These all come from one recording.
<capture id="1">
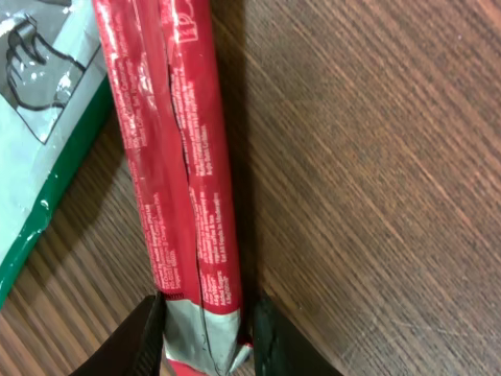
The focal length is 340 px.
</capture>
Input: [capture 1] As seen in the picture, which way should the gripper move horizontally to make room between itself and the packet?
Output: right
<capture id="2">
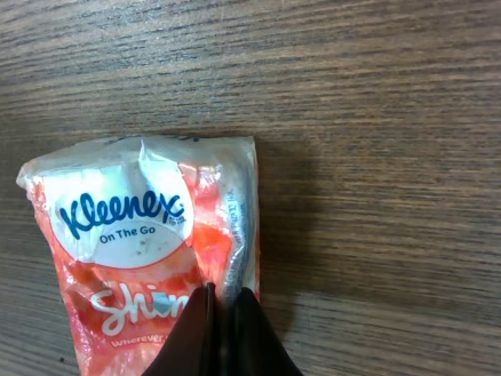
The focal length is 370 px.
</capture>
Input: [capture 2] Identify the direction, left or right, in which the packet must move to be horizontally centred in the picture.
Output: right
